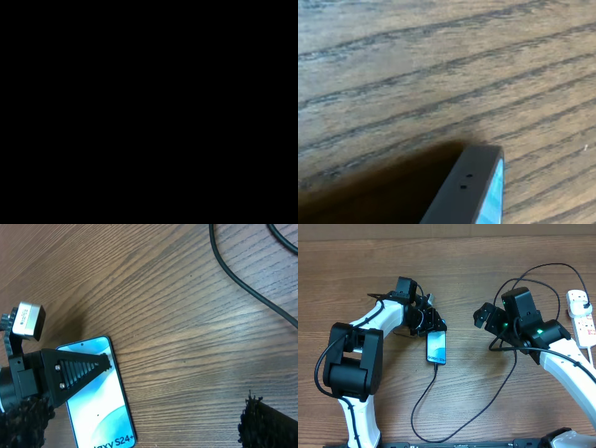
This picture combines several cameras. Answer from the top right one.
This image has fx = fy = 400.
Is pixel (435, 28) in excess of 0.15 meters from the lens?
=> no
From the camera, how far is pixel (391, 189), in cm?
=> Close to 8.3 centimeters.
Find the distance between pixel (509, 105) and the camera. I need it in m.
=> 0.096 meters.
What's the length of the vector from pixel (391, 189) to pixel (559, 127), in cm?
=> That's roughly 5.1 centimeters.
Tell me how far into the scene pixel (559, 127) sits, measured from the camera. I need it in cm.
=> Depth: 10.9 centimeters.
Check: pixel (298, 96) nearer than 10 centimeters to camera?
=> yes
